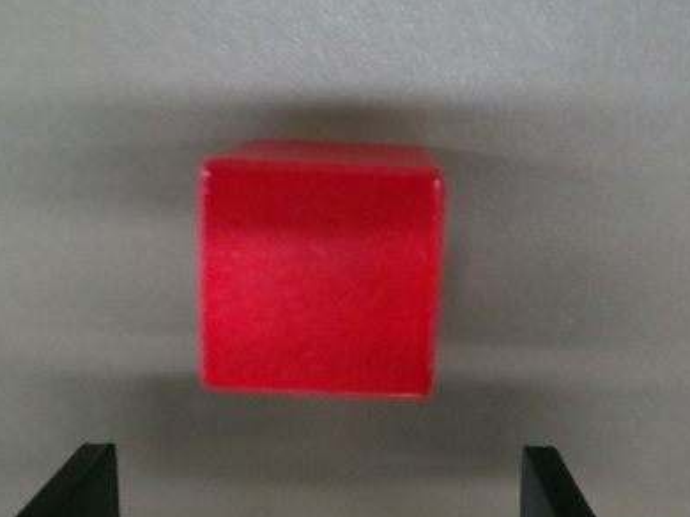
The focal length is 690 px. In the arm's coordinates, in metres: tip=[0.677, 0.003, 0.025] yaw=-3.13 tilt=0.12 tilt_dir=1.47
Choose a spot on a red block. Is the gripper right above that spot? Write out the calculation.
Red block: at (321, 231)
Spot straight below the gripper: (329, 400)
Error right in the picture: about 0.003 m
Error up in the picture: about 0.060 m
Picture right, in the arm's axes = (cos(yaw), sin(yaw)) = (cos(-3.13), sin(-3.13)) = (-1.000, -0.012)
Picture up, in the arm's axes = (-sin(yaw), cos(yaw)) = (0.012, -1.000)
Move = error right * picture right + error up * picture up = 0.003 * (-1.000, -0.012) + 0.060 * (0.012, -1.000) = (-0.002, -0.060) m
Target = tip + move = (0.677, 0.003) + (-0.002, -0.060) = (0.675, -0.057) m
Distance to move = sqrt((-0.002)^2 + (-0.060)^2) = 0.060 m
Lined up (within 0.02 m)? 0.060 >= 0.02, so no
